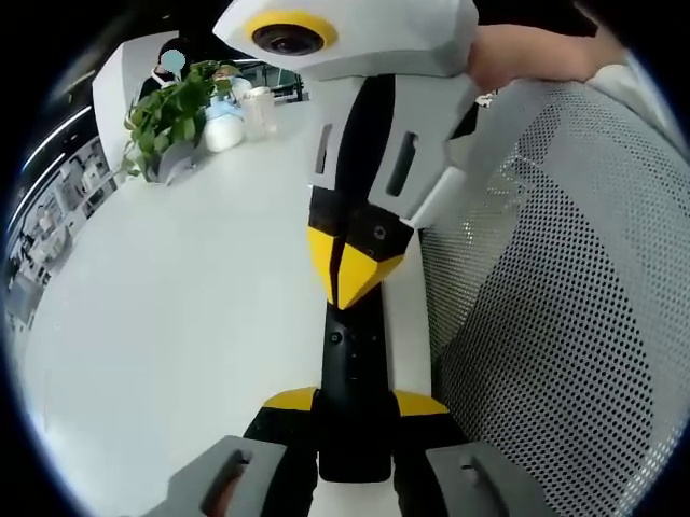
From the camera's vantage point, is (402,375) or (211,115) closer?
(402,375)

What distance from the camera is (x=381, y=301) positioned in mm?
161

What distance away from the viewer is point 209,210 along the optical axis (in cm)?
26.1

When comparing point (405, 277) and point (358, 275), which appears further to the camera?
point (405, 277)

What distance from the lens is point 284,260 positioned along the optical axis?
0.20m

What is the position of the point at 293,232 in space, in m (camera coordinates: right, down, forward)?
(-0.063, -0.044, 0.223)

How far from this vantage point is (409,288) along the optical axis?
17.6cm

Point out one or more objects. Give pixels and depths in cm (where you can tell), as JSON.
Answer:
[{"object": "black remote control", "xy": [353, 377], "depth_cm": 11.3}, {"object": "potted green plant", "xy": [166, 119]}, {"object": "small round buttons", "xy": [337, 338], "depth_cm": 13.5}, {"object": "white bottle", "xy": [225, 129], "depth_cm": 40.7}, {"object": "white table", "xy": [183, 302], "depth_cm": 16.6}, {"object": "clear cup", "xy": [262, 108]}]

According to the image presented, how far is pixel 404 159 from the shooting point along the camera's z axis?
0.267 ft

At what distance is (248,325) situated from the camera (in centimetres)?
15.5

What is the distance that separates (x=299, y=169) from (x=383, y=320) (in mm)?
284

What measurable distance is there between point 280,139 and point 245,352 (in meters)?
0.50

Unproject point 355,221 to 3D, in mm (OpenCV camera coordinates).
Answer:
(0, -27, 113)

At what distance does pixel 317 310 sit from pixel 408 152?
4.88 inches

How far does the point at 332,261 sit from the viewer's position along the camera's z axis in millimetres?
130

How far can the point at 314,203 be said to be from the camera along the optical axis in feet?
0.41

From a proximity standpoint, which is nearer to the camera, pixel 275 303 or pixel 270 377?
pixel 270 377

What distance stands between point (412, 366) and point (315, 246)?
98 mm
